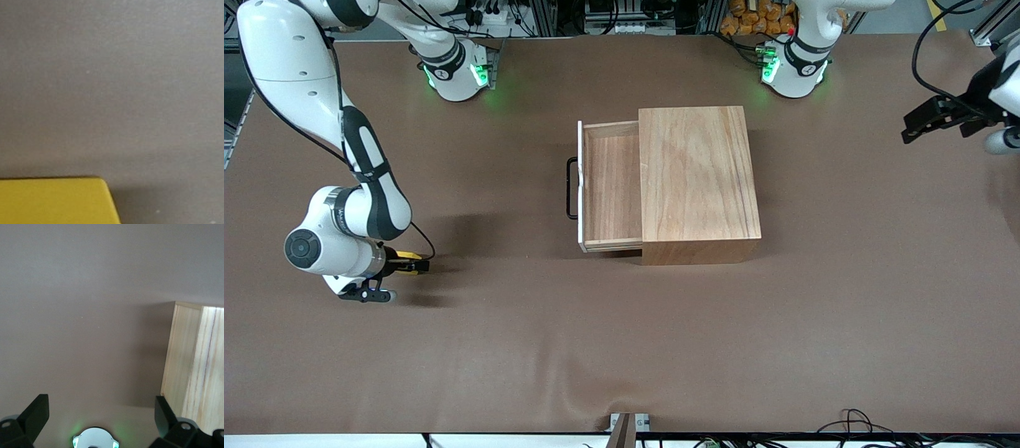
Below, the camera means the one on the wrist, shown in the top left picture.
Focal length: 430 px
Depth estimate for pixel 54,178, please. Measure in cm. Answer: 17.2 centimetres, roughly.
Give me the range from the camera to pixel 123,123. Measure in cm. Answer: It's about 16.9 centimetres away.
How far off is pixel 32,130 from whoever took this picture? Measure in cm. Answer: It's 16.3 centimetres away.
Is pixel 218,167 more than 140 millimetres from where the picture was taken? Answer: yes
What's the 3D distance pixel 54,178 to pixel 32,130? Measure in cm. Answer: ~2.3 centimetres
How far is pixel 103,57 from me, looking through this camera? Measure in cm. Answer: Looks like 15.9 centimetres.
